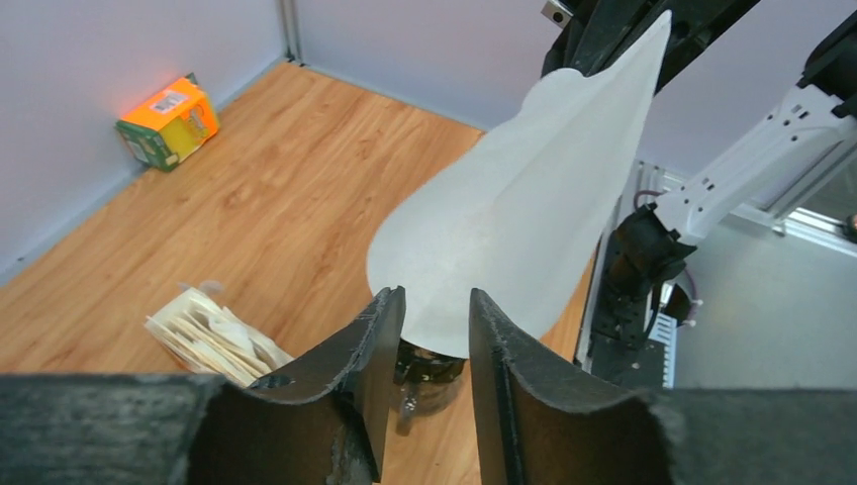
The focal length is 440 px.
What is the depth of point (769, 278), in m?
0.710
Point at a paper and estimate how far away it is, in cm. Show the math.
Pixel: (495, 231)
Endpoints: (495, 128), (596, 242)
Apparent size = √((596 − 495)² + (242 − 128)²) = 152 px
Physical size ≈ 5.4 cm
Distance = focal length × physical size ÷ apparent size = 440 × 5.4 ÷ 152 = 15.6 cm
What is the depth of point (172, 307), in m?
0.429
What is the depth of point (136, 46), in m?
0.627
